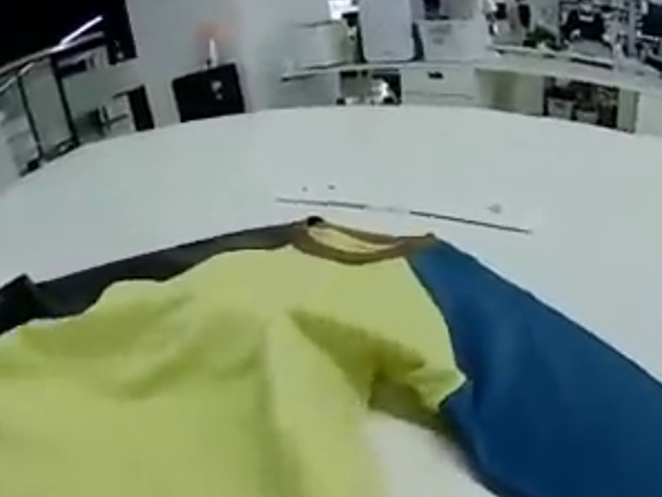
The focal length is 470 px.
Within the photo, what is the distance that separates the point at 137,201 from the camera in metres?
0.718

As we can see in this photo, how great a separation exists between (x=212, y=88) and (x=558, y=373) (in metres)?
2.765

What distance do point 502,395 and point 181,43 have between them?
124.40 inches

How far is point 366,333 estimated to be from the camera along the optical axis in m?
0.255

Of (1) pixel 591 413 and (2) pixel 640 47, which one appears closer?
(1) pixel 591 413

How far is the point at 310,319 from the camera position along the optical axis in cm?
26.0

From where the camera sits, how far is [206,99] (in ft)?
8.820

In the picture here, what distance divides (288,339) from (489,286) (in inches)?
6.64

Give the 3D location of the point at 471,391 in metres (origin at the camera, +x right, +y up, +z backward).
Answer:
(0.077, -0.076, -0.241)

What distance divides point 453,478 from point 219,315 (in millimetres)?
158

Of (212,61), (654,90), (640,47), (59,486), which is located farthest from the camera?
(640,47)

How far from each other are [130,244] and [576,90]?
492.1 cm

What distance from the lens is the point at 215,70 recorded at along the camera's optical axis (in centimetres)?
263.5

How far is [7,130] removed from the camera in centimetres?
525.9

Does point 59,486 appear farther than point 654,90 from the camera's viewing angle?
No

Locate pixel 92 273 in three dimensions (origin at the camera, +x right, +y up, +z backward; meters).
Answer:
(-0.261, -0.011, -0.476)

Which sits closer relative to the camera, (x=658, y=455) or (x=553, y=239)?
(x=658, y=455)

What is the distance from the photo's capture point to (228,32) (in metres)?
2.647

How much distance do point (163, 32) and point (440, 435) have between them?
3303mm

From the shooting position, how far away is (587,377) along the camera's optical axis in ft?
0.784

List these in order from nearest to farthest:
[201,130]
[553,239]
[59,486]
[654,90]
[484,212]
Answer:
[59,486] < [553,239] < [484,212] < [201,130] < [654,90]

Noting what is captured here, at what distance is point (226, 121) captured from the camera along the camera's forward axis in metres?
1.260

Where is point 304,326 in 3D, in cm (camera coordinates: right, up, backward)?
(-1.5, -4.3, -26.0)
